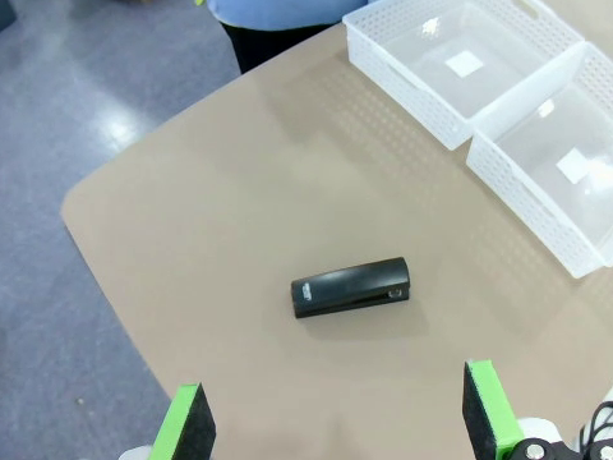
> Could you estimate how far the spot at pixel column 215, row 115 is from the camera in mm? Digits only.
575
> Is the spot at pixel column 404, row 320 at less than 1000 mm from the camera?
Yes.
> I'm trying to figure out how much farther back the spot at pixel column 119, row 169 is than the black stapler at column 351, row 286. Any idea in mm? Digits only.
112
